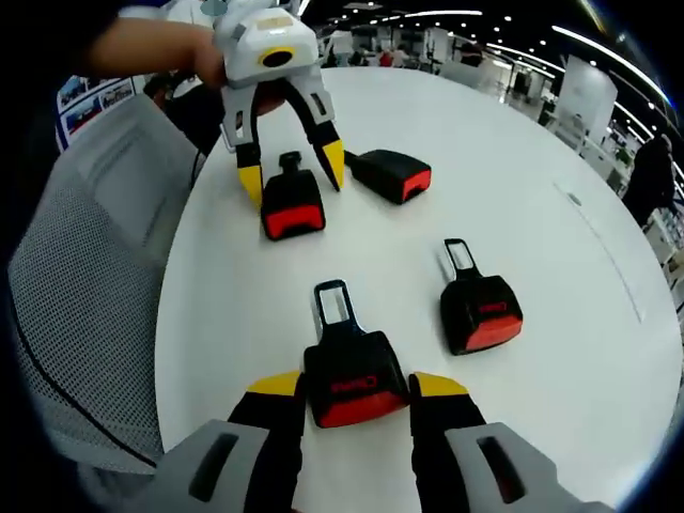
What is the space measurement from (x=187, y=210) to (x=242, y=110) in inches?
5.85

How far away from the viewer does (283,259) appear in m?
0.18

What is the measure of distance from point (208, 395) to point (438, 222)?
24.5cm

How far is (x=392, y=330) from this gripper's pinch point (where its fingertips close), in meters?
0.04

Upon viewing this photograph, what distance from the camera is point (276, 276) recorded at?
17.3 centimetres

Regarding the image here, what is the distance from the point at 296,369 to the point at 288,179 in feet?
0.54

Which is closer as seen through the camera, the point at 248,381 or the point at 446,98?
the point at 248,381

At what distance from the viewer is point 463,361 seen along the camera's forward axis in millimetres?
132

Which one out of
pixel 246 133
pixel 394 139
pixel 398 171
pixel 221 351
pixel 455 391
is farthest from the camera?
pixel 394 139

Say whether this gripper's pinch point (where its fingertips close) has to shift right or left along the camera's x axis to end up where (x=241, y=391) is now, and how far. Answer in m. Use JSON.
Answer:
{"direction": "left", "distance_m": 0.075}

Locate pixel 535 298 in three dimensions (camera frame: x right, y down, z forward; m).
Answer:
(0.174, 0.031, 0.155)

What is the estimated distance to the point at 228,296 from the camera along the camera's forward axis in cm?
16.3

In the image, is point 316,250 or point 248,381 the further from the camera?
point 316,250

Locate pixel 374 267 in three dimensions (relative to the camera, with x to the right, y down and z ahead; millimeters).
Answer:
(21, 2, 177)

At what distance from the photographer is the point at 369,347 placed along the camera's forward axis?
0.376 ft

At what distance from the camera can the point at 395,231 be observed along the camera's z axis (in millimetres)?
199

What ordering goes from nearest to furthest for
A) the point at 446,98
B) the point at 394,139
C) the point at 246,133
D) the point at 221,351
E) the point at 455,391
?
the point at 455,391
the point at 221,351
the point at 246,133
the point at 394,139
the point at 446,98

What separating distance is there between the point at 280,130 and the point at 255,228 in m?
0.26

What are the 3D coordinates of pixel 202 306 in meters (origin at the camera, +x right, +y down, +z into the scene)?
(-0.120, 0.034, 0.157)

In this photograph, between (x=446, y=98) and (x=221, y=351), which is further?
(x=446, y=98)

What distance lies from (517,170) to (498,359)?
1.101 ft

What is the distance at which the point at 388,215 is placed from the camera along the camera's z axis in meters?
0.21

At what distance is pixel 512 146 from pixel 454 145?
19.5cm

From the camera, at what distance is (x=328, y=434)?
10.9 cm

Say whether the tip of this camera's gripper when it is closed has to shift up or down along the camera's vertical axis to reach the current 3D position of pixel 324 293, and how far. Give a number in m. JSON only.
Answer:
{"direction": "up", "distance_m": 0.041}

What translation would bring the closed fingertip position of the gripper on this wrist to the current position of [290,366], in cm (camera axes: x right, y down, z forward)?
(-4.2, 0.4, 0.9)

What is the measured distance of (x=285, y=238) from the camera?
19.5 centimetres
